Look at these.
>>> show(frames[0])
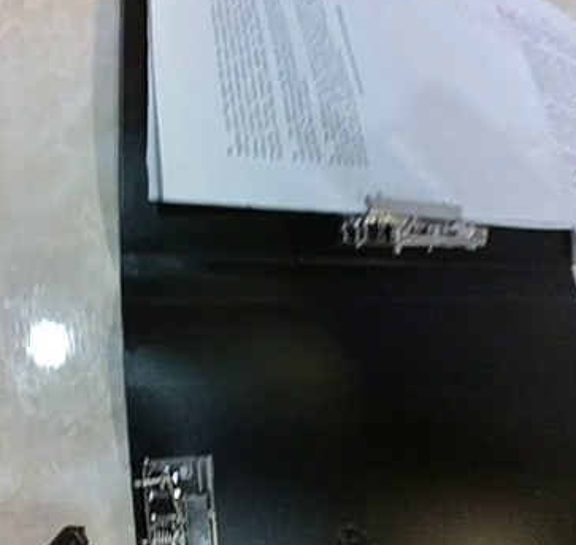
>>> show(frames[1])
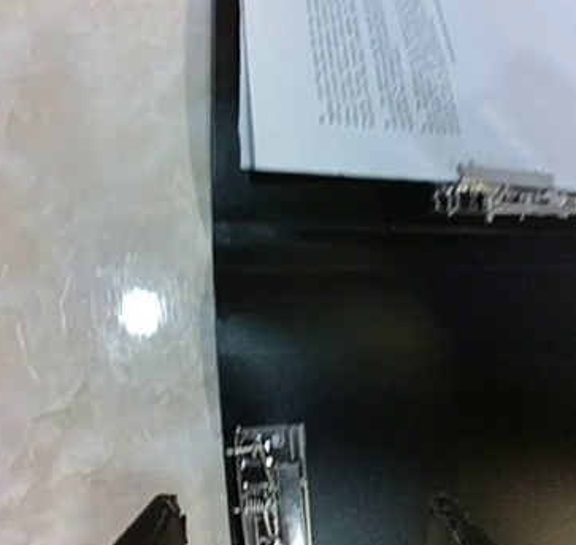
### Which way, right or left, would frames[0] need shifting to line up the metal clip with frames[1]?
Right

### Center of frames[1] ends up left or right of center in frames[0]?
Left

